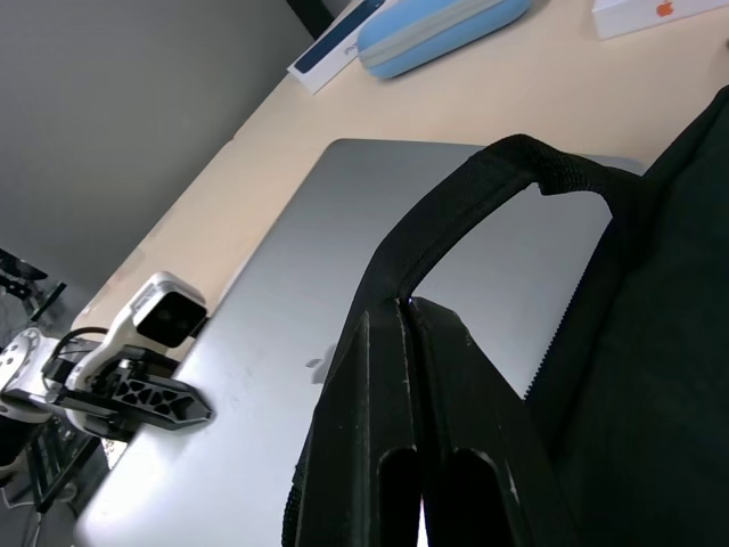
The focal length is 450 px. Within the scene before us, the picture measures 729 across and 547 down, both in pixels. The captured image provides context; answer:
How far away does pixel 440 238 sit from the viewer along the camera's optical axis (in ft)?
0.32

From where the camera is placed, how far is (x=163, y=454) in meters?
0.26

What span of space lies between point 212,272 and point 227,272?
3.1 centimetres

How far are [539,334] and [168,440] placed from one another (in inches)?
8.59

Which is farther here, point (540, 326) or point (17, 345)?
point (17, 345)

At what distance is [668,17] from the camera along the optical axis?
0.31m

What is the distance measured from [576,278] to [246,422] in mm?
179

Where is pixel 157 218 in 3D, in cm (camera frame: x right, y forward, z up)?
(-35.2, 75.5, 9.5)

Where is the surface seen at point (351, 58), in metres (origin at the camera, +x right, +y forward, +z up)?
(-0.018, 0.627, 0.305)

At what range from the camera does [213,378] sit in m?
0.27

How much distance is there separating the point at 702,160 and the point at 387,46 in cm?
34.3

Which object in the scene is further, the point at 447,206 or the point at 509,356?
the point at 509,356

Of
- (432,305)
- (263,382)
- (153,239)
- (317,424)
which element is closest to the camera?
(317,424)

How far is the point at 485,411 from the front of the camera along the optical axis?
63mm

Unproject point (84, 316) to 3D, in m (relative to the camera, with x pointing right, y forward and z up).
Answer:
(-0.402, 0.636, -0.061)

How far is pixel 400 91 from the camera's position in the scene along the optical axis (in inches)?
18.79

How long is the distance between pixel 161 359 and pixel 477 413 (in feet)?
0.97

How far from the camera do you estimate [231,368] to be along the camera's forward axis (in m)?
0.27

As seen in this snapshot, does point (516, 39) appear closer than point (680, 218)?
No

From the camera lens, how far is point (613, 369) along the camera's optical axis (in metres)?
0.19

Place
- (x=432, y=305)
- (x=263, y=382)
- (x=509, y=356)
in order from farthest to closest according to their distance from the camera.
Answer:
(x=263, y=382)
(x=509, y=356)
(x=432, y=305)

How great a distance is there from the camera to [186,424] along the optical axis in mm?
256

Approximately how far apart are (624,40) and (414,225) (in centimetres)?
32.9
